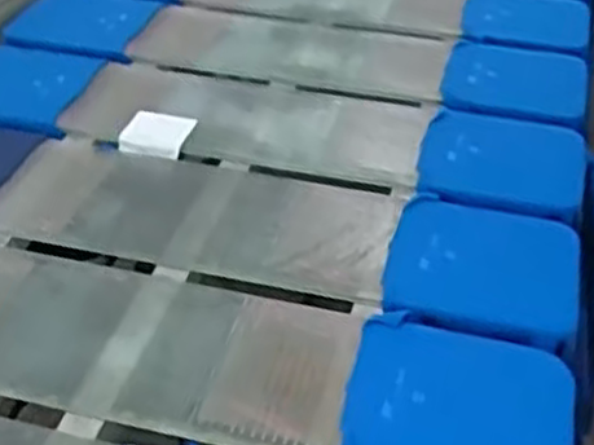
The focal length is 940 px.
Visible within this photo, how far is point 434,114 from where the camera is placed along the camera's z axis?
1365 mm

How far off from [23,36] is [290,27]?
43.6cm

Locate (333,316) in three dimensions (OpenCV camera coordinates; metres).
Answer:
(0.038, 0.099, 0.999)

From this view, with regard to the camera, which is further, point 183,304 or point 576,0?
point 576,0

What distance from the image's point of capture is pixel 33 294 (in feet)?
3.30

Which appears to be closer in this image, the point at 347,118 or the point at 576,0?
the point at 347,118

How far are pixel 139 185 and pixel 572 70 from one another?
2.387 ft

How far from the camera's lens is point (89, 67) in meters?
1.39

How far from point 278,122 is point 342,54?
0.28m

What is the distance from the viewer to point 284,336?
957mm

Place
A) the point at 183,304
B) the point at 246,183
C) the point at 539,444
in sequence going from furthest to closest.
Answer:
the point at 246,183, the point at 183,304, the point at 539,444

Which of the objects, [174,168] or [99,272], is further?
[174,168]

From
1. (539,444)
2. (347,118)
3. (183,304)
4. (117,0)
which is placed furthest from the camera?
(117,0)

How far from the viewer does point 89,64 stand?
1.40m

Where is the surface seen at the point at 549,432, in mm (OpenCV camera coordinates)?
(235, 196, 883)

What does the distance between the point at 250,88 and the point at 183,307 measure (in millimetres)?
518

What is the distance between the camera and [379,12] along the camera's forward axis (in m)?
1.65

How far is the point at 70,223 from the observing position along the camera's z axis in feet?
3.68

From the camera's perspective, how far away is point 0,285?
1010 millimetres

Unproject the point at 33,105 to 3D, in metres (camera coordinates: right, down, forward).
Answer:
(-0.367, -0.163, 1.301)

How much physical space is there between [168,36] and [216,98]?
206 mm

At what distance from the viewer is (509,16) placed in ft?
5.33

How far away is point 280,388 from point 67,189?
1.430ft
